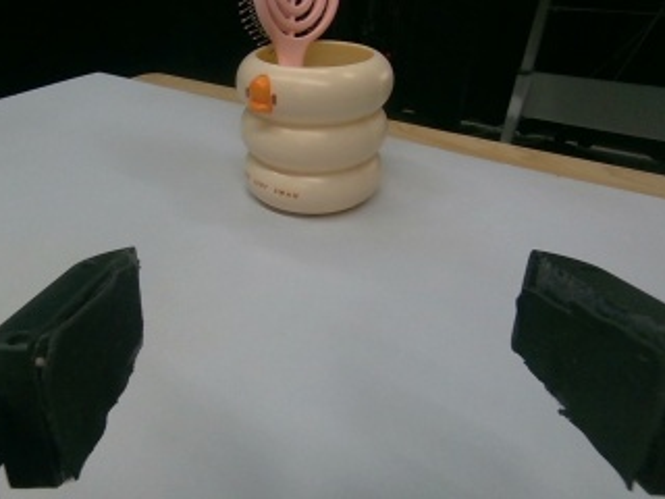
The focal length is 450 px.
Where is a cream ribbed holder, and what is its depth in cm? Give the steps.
Position in the image: (316, 125)
Edge pixels: (242, 127), (385, 127)
Apparent span = 385 - 242 = 143 px
Physical span ~ 9.5 cm
Distance from the camera = focal length * physical span / apparent span = 450 * 9.5 / 143 = 29.9 cm
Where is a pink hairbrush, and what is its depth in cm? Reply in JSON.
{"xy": [294, 28], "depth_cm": 28.9}
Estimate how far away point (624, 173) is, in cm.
40.7
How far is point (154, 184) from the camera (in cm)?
36.1
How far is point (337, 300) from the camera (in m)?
0.246
